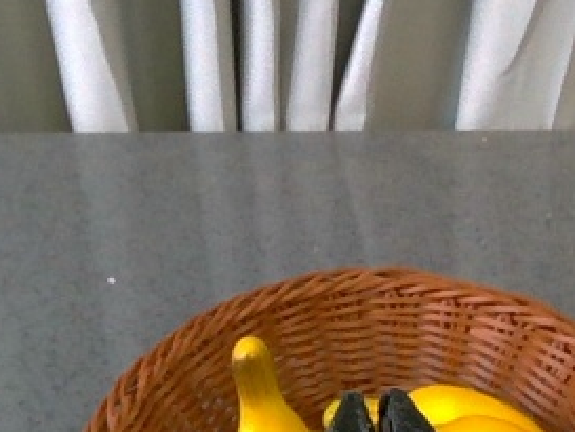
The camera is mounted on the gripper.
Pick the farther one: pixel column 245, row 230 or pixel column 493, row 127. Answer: pixel column 493, row 127
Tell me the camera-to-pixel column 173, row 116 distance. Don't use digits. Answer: seventy-one centimetres
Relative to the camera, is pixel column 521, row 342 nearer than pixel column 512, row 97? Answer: yes
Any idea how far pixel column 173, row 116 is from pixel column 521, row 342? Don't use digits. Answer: forty-one centimetres
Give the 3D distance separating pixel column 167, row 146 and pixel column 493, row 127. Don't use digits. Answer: twenty-six centimetres
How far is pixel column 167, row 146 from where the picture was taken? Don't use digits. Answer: sixty-seven centimetres
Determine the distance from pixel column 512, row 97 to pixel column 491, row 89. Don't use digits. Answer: two centimetres
